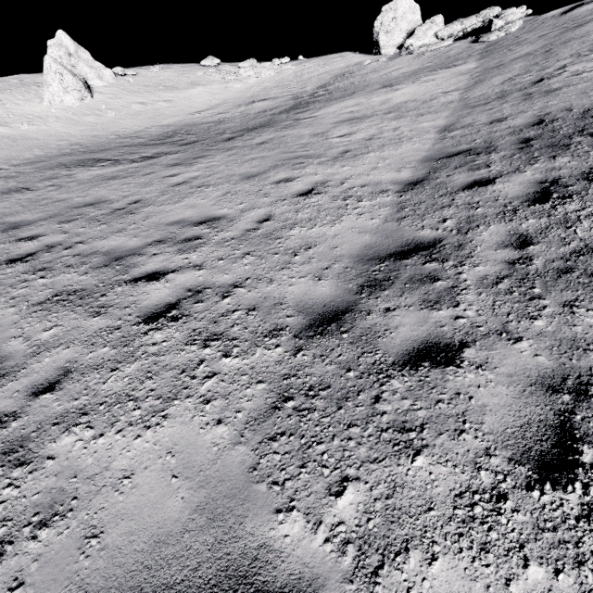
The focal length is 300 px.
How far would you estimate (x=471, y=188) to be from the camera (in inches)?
208

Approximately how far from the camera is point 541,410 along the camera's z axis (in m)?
2.21

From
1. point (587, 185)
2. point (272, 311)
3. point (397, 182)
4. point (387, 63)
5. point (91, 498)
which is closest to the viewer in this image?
point (91, 498)

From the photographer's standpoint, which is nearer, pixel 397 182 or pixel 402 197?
pixel 402 197

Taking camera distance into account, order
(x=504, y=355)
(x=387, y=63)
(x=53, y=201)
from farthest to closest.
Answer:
1. (x=387, y=63)
2. (x=53, y=201)
3. (x=504, y=355)

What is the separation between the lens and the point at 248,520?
6.55 feet

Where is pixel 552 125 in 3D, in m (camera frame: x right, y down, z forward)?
(5.80, -3.87, 6.71)

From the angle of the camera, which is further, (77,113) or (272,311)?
(77,113)

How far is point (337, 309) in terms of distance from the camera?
11.7ft

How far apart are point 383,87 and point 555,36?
6.63 m

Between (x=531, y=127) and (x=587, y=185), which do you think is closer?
(x=587, y=185)

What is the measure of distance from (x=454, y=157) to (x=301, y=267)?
490 cm

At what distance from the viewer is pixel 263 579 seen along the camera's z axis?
1.76 meters

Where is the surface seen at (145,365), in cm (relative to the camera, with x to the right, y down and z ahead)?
(-165, 75, 323)

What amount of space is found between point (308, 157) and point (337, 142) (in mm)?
1634

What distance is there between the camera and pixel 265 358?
10.2ft

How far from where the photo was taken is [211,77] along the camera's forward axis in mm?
23891

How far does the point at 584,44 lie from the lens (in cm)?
1036

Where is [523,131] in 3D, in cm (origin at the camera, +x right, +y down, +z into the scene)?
(526, -384, 689)

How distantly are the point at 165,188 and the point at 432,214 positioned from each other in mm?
6962

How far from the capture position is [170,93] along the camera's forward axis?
21.6 meters

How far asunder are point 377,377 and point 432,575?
1.33m

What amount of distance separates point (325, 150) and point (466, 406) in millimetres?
8343
